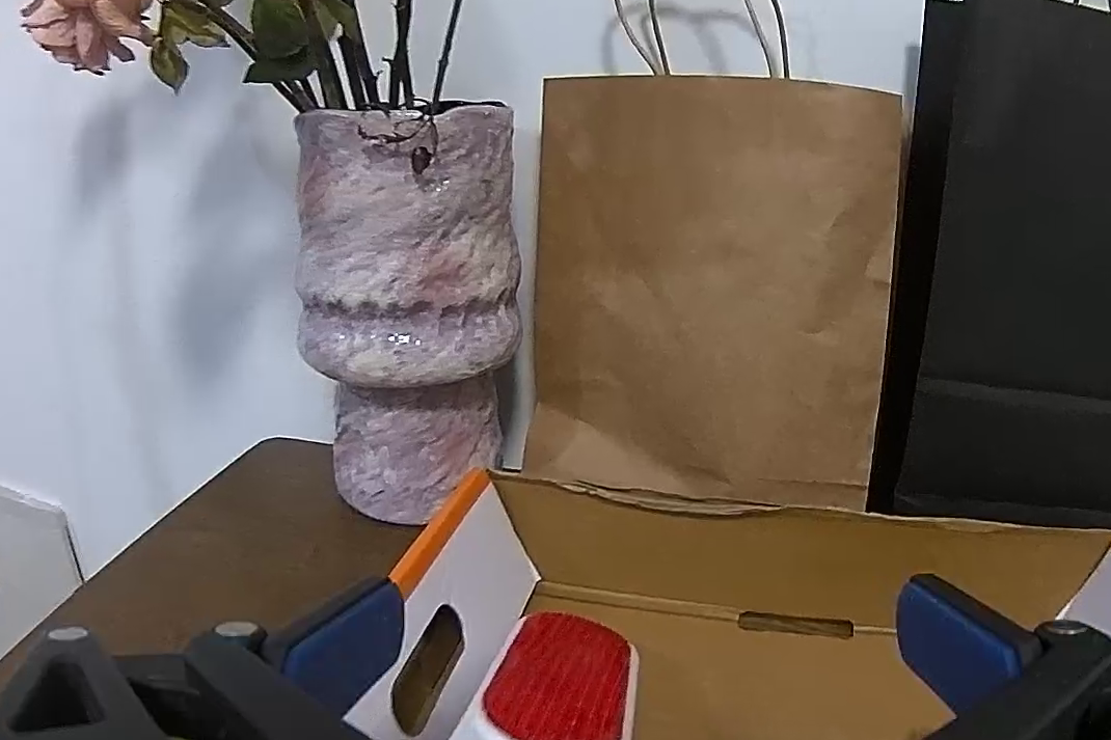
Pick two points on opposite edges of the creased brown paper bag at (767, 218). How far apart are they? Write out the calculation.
Physical size ≈ 20.4 cm
Endpoints: (539, 202), (893, 228)
Size in pixels = sqrt((893 - 539)^2 + (228 - 202)^2) = 355 px
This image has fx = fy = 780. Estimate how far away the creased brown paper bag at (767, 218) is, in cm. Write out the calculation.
Distance = focal length * physical size / size in pixels = 780 * 20.4 / 355 = 44.8 cm
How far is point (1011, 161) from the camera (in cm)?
33.4
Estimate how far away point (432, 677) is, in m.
0.278
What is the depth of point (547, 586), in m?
0.389
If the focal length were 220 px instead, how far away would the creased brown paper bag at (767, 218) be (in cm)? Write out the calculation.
Distance = focal length * physical size / size in pixels = 220 * 20.4 / 355 = 12.6 cm
